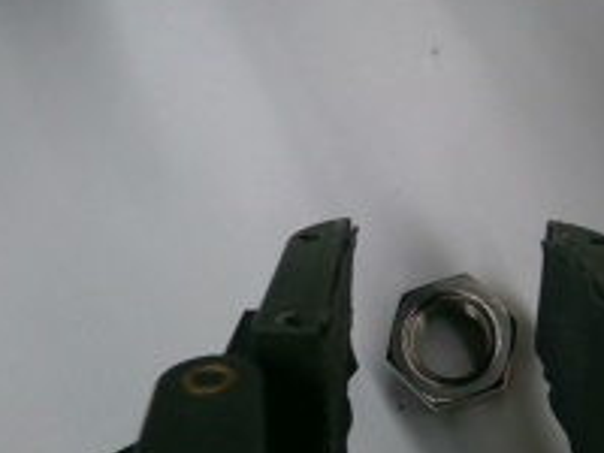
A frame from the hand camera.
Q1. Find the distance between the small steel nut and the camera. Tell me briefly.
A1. About 116 mm from the camera.

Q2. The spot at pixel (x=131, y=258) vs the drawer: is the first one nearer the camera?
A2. I can't spot any drawer.

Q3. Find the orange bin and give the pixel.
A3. I don't see an orange bin.

